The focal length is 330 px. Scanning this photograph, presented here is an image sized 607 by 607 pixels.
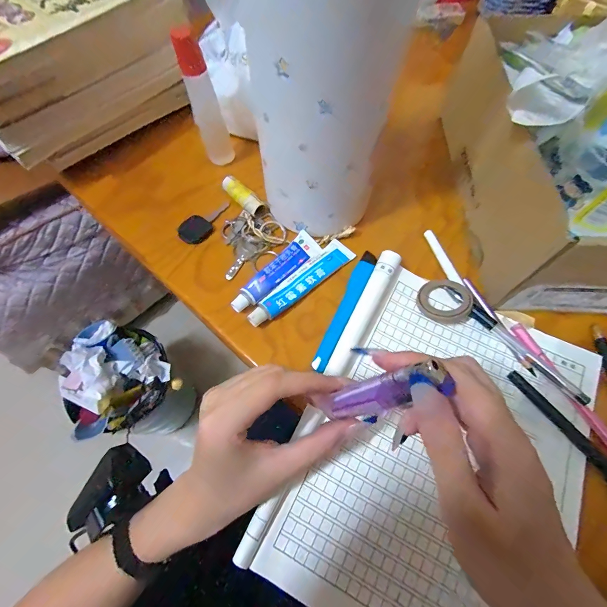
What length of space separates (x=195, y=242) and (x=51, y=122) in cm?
17.7

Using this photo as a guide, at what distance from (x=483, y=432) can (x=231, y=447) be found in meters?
0.13

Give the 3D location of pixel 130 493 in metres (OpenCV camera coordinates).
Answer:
(-0.135, 0.148, 0.255)

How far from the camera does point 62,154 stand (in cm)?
34.8

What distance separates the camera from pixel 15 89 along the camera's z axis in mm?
277

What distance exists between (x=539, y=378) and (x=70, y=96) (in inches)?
19.58

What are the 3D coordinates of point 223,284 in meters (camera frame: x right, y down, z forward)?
(-0.077, -0.019, 0.315)

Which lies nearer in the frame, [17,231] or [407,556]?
[407,556]

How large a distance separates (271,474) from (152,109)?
0.41 metres

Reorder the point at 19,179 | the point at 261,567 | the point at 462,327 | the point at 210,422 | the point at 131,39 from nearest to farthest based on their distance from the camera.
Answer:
the point at 210,422 → the point at 261,567 → the point at 462,327 → the point at 131,39 → the point at 19,179

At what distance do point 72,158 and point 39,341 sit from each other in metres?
0.67

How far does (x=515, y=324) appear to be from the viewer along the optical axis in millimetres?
285

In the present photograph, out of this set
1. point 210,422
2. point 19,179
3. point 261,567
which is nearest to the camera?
point 210,422

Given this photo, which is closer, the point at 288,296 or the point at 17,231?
the point at 288,296

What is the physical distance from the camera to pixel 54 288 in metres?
0.76

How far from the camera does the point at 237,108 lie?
0.36 m

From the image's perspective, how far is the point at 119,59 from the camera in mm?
327

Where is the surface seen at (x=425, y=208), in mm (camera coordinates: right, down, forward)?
(131, -102, 349)

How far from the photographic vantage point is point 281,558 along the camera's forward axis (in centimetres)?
21.8

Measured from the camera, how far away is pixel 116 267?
82.3cm

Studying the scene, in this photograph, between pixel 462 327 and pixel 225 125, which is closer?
pixel 462 327

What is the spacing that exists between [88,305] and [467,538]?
94.6cm

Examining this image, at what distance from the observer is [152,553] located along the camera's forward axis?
0.22 m
